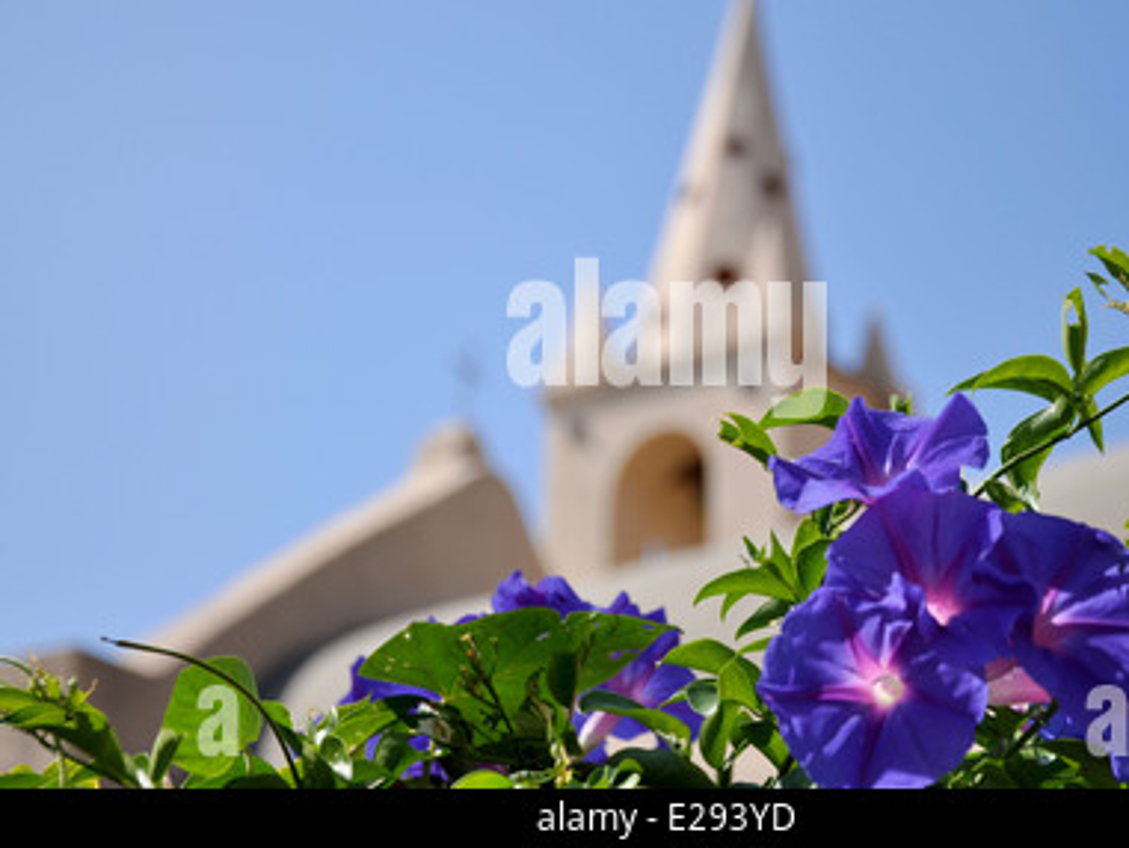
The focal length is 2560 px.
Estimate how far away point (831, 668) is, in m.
0.741
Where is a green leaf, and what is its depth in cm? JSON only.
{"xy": [211, 716], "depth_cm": 75.6}
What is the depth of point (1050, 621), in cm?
74.4
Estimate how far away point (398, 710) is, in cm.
76.1
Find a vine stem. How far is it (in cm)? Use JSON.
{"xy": [1121, 398], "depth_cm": 75.1}
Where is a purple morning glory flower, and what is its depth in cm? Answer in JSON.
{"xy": [1083, 633], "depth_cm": 74.3}
